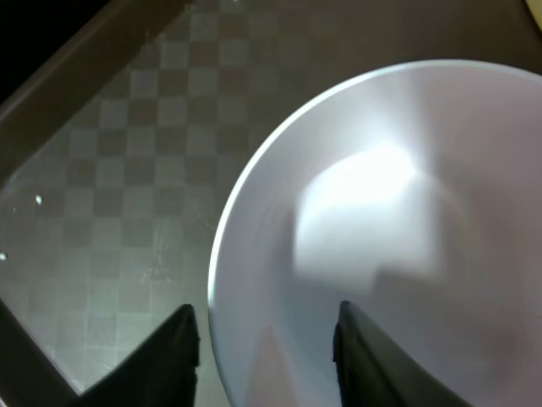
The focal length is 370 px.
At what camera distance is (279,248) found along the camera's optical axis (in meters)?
0.129

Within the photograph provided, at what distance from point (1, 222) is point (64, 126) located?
0.047 metres

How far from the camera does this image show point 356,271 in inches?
5.17

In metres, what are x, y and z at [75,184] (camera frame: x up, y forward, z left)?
(0.008, 0.147, 0.080)

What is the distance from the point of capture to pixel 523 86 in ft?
0.321

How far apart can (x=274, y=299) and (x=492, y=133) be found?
0.086 metres

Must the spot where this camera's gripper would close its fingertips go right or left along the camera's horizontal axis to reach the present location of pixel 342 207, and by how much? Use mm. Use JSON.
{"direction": "right", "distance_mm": 29}

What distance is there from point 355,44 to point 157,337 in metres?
0.133

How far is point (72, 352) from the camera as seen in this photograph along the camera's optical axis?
0.137m

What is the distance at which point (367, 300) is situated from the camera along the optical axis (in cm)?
13.1

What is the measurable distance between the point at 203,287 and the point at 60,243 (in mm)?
61

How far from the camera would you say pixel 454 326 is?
12.9cm

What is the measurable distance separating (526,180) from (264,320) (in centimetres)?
9.4

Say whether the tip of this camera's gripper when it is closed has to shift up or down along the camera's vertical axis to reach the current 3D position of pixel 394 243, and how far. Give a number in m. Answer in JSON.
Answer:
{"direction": "up", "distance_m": 0.020}

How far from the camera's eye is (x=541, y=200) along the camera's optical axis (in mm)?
115

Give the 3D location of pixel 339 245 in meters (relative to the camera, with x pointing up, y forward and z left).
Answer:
(-0.015, 0.132, -0.024)

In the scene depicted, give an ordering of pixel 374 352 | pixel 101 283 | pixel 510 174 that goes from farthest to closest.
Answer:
pixel 101 283 → pixel 510 174 → pixel 374 352

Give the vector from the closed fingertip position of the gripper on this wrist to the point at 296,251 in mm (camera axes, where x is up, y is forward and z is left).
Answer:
(17, 37, -12)

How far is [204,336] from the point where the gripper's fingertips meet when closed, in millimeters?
49

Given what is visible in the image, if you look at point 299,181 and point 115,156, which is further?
point 115,156

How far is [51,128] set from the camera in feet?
0.488

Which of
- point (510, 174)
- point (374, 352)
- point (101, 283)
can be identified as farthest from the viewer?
point (101, 283)

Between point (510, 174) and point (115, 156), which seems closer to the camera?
point (510, 174)

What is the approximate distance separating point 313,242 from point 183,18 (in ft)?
0.358

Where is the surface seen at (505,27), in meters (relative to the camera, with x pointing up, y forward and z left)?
(0.070, 0.148, -0.094)

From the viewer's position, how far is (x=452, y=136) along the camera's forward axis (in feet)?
0.385
